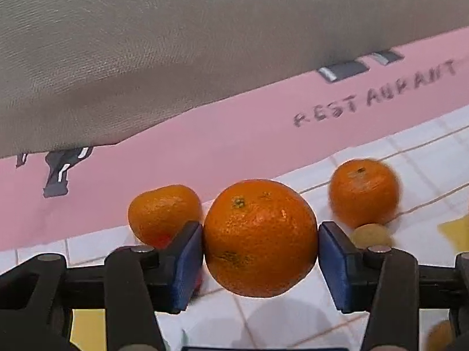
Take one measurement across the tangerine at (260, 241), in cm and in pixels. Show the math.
Actual size ≈ 4.2 cm
Endpoints: (260, 180), (260, 296)
Size in pixels = 296 - 180 = 116 px
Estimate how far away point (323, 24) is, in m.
0.395
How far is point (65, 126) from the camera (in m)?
0.362
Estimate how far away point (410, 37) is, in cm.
42.5
